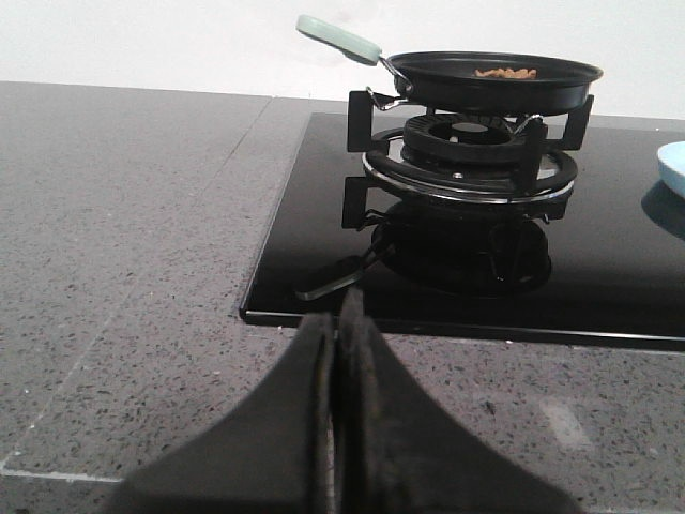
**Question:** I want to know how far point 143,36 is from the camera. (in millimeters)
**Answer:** 668 millimeters

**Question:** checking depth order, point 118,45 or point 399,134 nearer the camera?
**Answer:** point 399,134

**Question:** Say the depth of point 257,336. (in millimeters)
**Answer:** 242 millimeters

